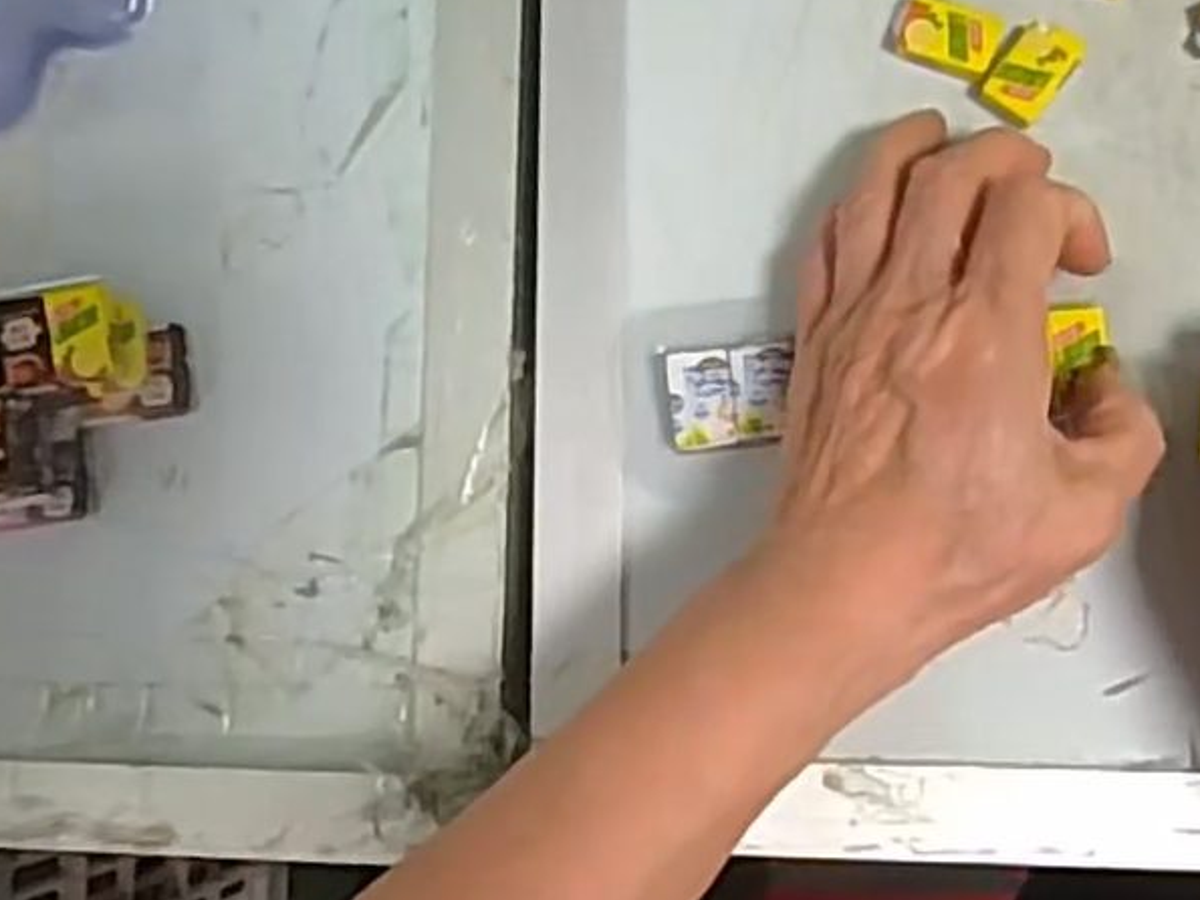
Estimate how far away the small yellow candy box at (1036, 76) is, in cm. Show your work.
Edges: (1060, 27), (1000, 119)
True span ≈ 3.0 cm
Span in the image = √((1060 − 1000)² + (119 − 27)²) = 110 px
Focal length ≈ 1350 px
Depth = focal length × true span ÷ span in the image = 1350 × 3.0 ÷ 110 = 36.8 cm
